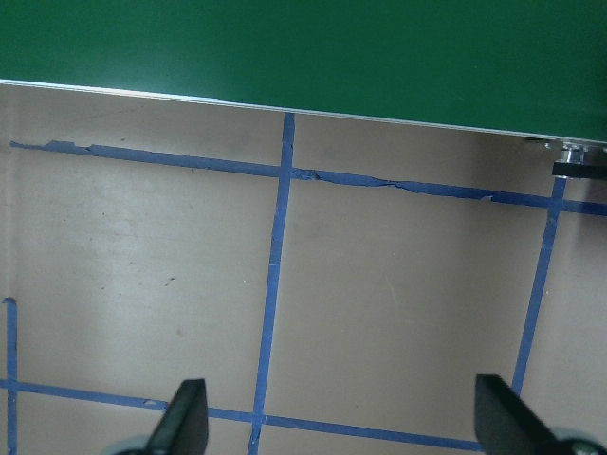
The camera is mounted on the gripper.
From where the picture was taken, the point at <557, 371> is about 40.8 cm away.
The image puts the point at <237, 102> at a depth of 31.3 cm.
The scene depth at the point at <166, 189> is 39.6 cm.
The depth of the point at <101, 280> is 41.3 cm.
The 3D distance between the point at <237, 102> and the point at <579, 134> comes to 23.9 cm.
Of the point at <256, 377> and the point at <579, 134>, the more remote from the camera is the point at <256, 377>.
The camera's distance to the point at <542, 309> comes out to 39.9 cm.
